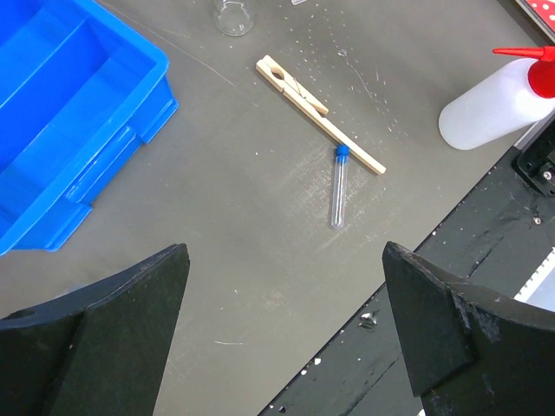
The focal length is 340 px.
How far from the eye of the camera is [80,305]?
0.080 metres

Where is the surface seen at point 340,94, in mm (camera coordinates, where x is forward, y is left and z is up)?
(378, -65, 127)

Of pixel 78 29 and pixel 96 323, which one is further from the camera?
pixel 78 29

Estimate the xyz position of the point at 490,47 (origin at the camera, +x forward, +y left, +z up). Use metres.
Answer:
(0.414, -0.257, 0.199)

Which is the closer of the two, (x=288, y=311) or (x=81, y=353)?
(x=81, y=353)

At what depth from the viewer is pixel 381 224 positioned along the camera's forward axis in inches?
14.43

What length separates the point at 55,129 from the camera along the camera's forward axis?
0.326 m

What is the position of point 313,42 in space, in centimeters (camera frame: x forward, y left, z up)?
(38.2, -3.6, 18.8)

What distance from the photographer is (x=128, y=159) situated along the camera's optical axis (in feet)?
1.107

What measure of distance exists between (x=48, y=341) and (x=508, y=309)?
0.316ft

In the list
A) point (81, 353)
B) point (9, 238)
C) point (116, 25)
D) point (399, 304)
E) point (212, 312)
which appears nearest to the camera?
point (81, 353)

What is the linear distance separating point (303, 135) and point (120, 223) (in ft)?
0.679

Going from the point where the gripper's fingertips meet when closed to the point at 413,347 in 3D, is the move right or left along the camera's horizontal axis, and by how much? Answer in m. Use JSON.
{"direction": "right", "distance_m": 0.043}

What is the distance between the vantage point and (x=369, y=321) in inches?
13.78

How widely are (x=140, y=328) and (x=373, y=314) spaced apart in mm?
294

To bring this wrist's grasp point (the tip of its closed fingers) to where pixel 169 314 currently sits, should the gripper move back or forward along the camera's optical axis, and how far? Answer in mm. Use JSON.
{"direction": "back", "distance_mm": 24}

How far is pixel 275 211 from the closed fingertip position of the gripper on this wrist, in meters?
0.204

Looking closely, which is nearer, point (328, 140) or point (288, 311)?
point (288, 311)

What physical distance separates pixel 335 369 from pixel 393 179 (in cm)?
20.9

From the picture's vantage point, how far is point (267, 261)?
345 mm

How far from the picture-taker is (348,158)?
37.0 cm

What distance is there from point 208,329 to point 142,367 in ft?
0.781

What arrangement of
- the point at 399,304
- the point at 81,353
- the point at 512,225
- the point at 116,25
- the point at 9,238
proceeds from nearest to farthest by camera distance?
the point at 81,353 < the point at 399,304 < the point at 9,238 < the point at 116,25 < the point at 512,225

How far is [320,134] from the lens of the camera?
1.211ft

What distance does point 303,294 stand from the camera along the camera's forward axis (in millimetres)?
346

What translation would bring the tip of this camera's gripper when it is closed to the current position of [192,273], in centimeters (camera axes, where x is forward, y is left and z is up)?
(18.4, 8.9, -4.5)

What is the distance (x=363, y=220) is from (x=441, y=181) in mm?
105
